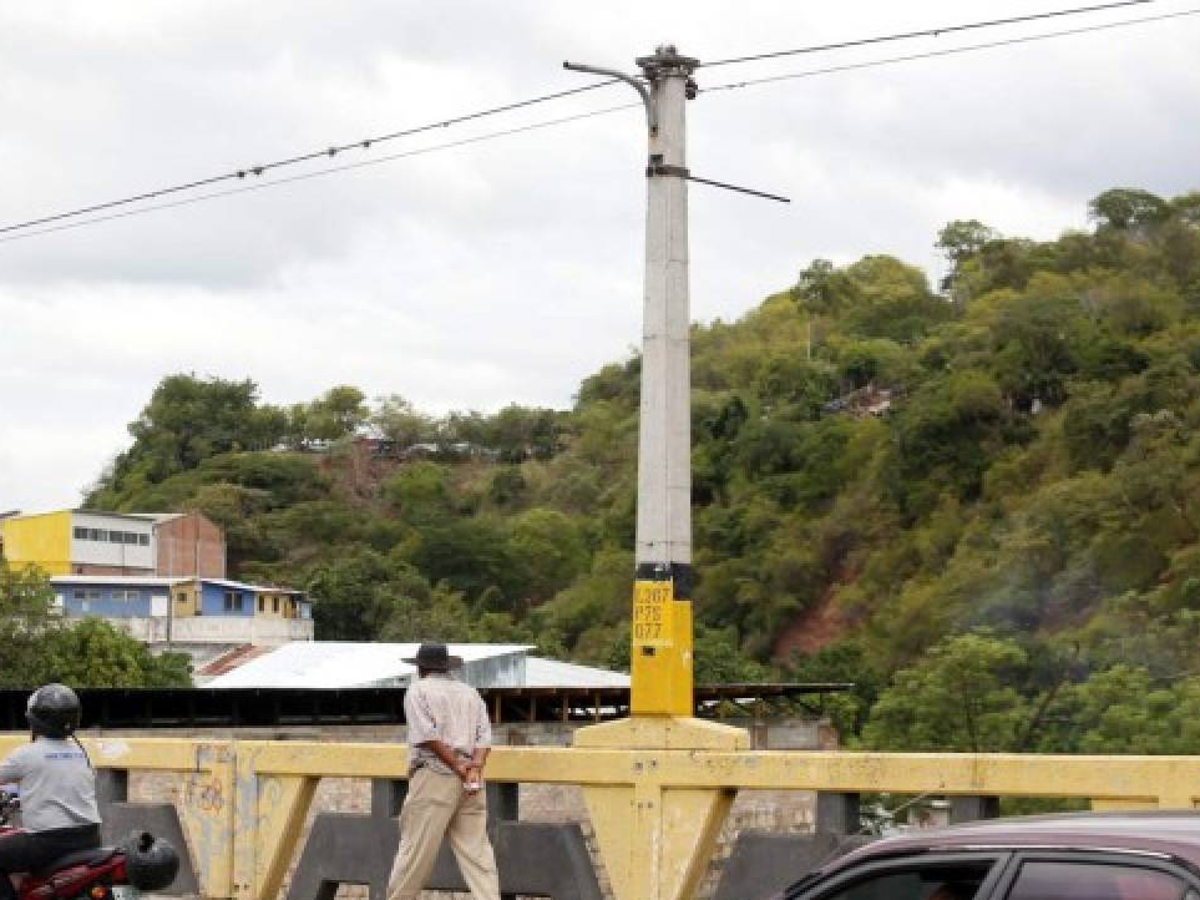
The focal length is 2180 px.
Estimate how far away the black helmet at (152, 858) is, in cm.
1038.3
